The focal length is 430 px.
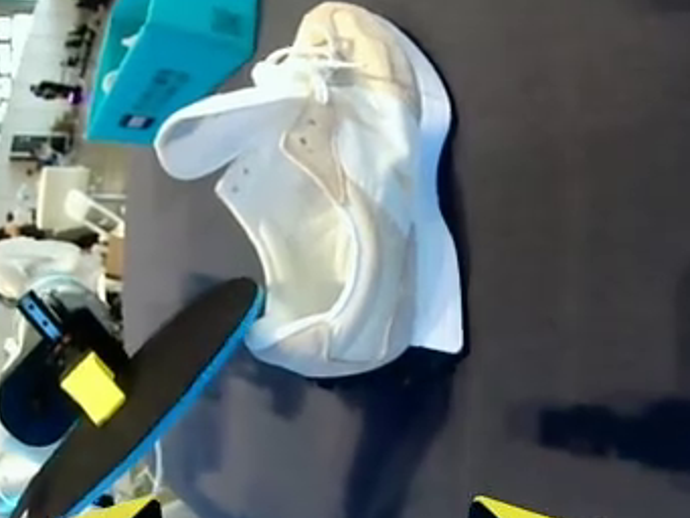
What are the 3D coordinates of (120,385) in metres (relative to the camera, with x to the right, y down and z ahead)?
(-0.120, 0.063, 0.197)

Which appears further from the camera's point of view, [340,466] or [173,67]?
[173,67]

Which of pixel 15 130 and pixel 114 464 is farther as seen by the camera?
pixel 15 130

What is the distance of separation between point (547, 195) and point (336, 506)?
298 mm

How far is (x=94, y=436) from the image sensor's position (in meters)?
0.17

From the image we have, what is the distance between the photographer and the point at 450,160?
275mm

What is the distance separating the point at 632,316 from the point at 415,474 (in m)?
0.18

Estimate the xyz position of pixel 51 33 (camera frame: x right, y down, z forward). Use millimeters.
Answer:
(-4979, -4430, 5529)

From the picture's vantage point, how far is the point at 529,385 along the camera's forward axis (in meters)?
0.22

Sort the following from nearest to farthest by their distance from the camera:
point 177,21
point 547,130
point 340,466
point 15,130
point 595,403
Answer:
point 595,403 → point 547,130 → point 340,466 → point 177,21 → point 15,130

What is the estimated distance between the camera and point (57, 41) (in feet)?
18.59

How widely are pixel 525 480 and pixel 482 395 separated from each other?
59 mm

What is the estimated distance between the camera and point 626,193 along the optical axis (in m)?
0.19

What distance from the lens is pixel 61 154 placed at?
633.2cm

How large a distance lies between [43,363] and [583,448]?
13.78 inches

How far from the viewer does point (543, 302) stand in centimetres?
22.1

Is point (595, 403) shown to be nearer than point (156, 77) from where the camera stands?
Yes

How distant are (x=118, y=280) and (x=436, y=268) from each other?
2270 mm

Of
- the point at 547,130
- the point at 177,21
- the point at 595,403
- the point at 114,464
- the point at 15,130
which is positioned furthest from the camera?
the point at 15,130

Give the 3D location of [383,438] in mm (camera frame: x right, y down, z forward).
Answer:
(30, 132, 296)

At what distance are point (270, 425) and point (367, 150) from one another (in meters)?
0.30

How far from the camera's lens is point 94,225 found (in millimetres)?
2227

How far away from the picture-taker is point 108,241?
2.08 m
